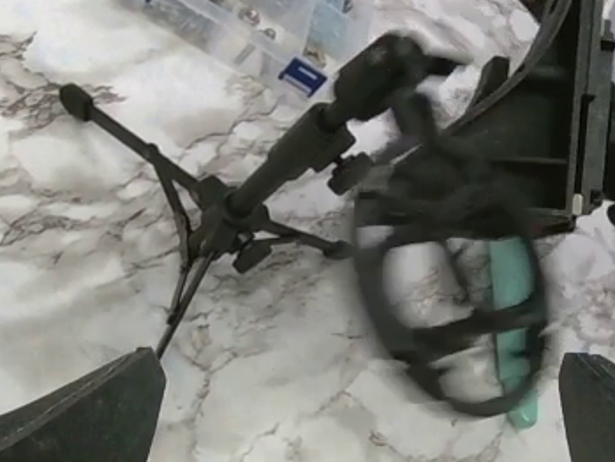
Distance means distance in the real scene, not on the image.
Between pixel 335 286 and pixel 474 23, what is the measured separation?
0.365 metres

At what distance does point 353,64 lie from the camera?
0.889 feet

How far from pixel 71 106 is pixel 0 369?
15.4 cm

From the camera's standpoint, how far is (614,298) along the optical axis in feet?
2.083

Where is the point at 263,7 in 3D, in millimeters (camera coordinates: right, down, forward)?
(-30, -161, 523)

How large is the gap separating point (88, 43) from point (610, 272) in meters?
0.499

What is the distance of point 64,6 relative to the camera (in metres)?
0.444

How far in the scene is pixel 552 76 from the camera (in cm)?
27.9

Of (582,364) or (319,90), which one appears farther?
(319,90)

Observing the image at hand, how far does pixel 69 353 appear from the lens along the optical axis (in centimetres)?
35.9

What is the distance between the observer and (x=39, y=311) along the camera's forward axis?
1.184ft

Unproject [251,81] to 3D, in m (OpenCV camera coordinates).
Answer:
(-0.038, -0.103, 0.499)

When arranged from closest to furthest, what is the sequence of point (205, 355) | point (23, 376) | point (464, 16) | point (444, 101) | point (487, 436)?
1. point (23, 376)
2. point (205, 355)
3. point (487, 436)
4. point (444, 101)
5. point (464, 16)

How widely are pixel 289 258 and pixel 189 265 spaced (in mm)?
73

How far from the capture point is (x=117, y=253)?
0.395 metres

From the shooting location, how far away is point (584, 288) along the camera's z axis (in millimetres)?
615

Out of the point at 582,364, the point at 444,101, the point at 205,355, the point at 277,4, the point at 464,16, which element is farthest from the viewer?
the point at 464,16

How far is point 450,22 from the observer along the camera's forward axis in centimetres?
66.8

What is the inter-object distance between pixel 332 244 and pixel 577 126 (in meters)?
0.224

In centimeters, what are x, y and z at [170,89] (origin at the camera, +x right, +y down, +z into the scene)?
(-8.5, -8.9, 46.0)

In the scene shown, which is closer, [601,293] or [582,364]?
[582,364]

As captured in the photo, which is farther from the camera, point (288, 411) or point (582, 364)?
point (288, 411)

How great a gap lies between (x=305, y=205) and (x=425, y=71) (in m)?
0.227
